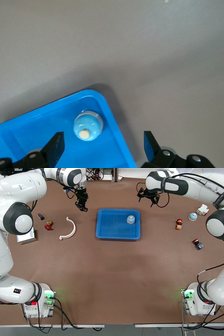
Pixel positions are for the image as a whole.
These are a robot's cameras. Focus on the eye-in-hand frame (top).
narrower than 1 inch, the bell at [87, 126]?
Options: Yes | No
No
